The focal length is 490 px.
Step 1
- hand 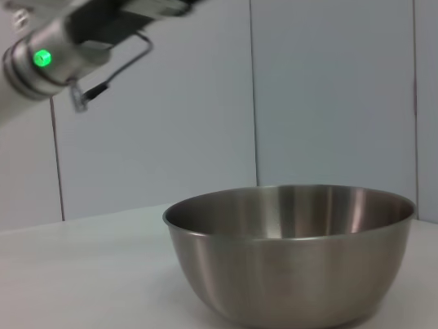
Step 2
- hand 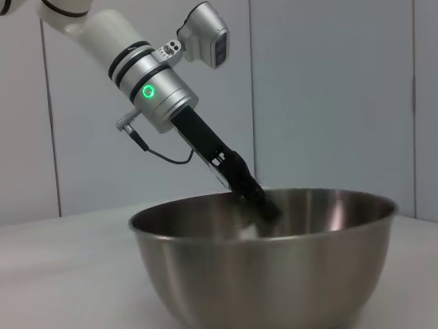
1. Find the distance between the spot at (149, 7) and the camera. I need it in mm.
898 mm
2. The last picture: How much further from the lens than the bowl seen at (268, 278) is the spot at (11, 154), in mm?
483 mm
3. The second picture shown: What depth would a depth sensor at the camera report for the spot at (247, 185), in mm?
496 mm
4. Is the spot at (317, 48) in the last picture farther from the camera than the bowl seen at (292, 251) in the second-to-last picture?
yes
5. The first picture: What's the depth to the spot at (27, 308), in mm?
494 mm
